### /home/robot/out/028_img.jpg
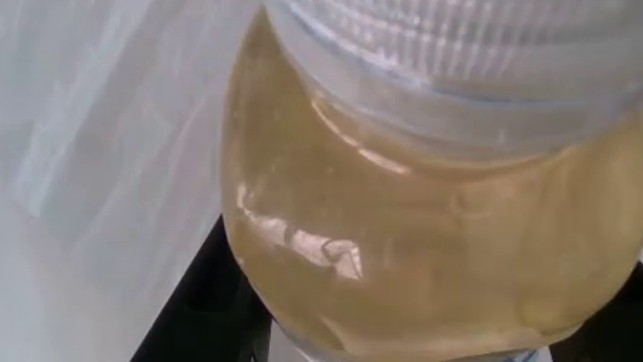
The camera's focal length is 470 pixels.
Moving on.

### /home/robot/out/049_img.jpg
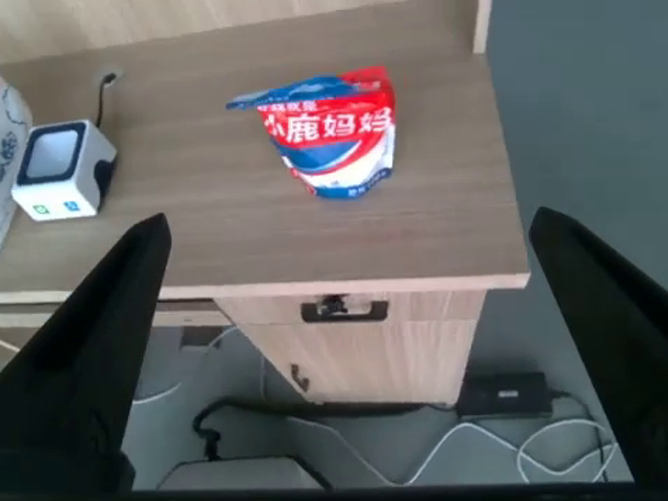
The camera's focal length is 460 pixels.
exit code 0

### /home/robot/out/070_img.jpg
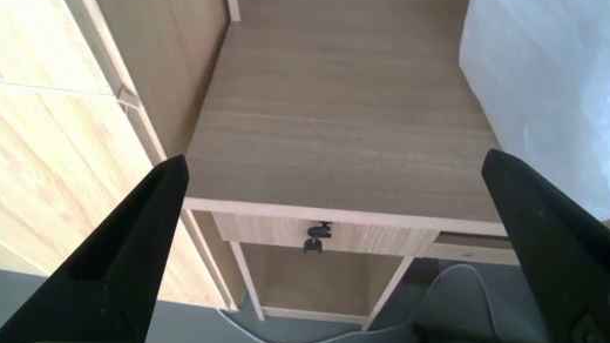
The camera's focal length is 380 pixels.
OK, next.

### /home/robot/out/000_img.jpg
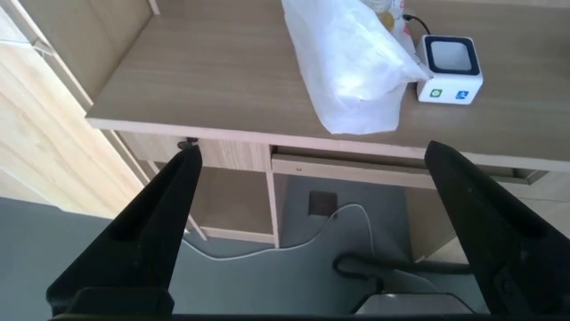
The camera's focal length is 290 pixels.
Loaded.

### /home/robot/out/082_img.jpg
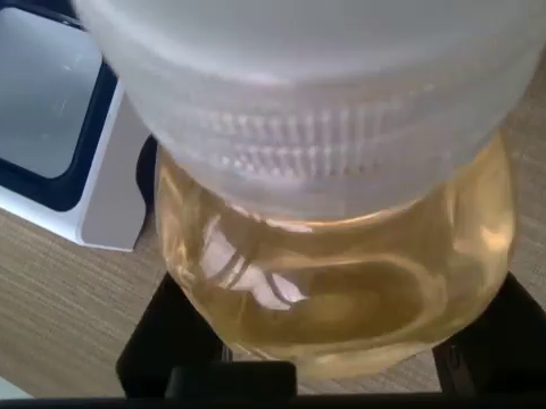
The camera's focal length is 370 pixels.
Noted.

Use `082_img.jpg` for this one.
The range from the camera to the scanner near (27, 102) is 0.168 meters.
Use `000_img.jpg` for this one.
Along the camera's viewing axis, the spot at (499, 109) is 0.527 meters out.
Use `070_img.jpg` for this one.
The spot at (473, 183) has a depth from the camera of 0.456 meters.
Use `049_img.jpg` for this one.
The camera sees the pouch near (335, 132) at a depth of 0.459 meters.
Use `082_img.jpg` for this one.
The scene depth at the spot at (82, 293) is 0.217 meters.
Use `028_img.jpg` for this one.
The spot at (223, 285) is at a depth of 0.083 meters.
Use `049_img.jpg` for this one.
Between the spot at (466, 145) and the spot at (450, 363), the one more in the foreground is the spot at (466, 145).
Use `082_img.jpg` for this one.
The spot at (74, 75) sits 0.162 meters from the camera.
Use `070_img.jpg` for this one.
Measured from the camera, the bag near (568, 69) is 0.357 meters away.
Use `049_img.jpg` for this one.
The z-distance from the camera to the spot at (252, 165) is 0.574 meters.
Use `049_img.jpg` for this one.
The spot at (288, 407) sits 1.113 meters from the camera.
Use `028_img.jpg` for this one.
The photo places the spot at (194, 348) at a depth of 0.073 meters.
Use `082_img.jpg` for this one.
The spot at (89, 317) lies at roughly 0.215 meters from the camera.
